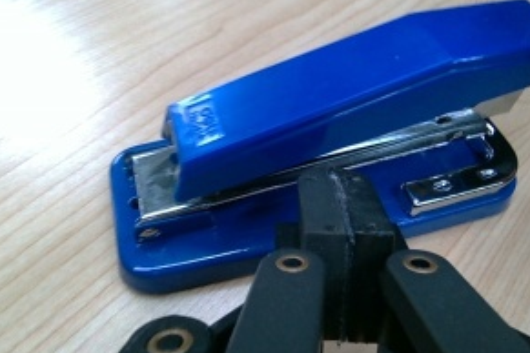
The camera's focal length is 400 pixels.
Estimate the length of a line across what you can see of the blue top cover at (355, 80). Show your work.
Real span ≈ 2.8 cm
Opposite edges: (342, 41), (373, 134)
Apparent span = √((373 - 342)² + (134 - 41)²) = 98 px
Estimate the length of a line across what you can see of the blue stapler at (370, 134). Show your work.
Real span ≈ 12.5 cm
Opposite edges: (114, 194), (513, 101)
Apparent span = √((513 - 114)² + (194 - 101)²) = 410 px
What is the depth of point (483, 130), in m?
0.13
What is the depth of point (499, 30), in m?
0.10
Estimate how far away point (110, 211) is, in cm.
12.7
